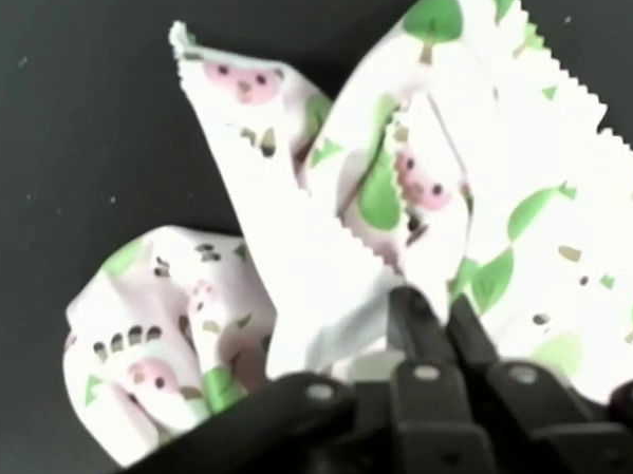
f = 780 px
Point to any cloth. (595, 217)
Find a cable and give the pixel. not in frame
